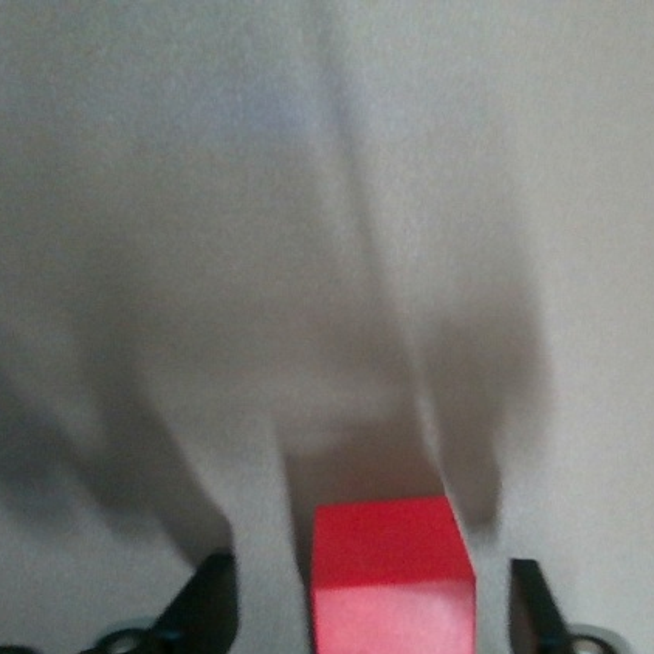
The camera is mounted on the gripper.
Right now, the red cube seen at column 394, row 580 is 4 centimetres from the gripper tips.
